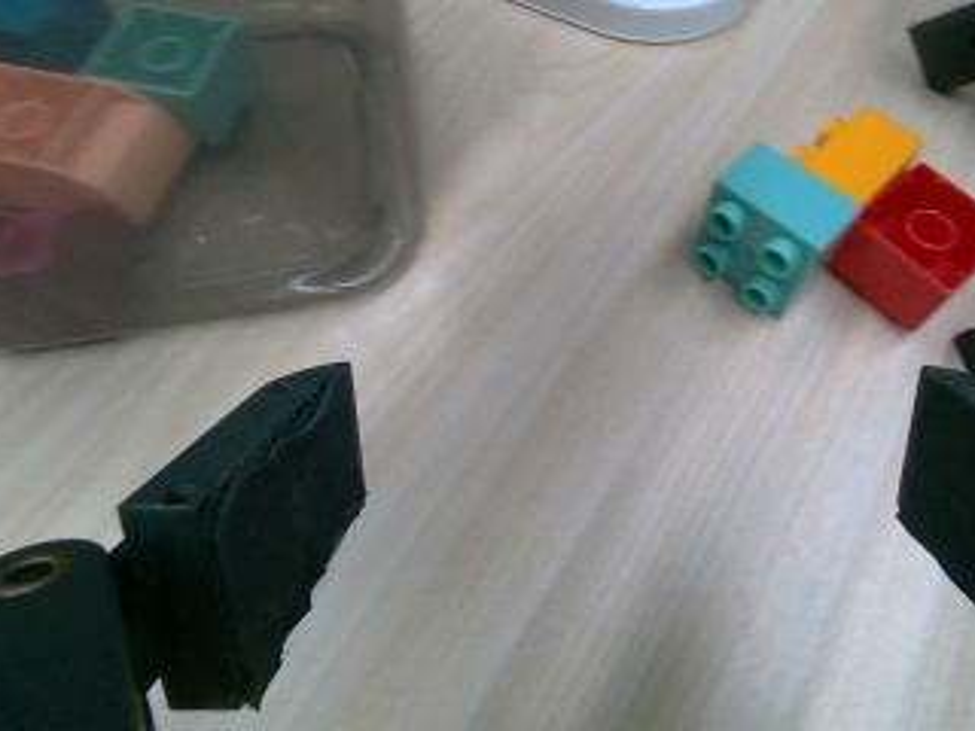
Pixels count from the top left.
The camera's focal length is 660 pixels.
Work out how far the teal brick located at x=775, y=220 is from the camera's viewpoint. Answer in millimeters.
about 158 mm

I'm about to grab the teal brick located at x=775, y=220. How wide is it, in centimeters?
about 3 cm

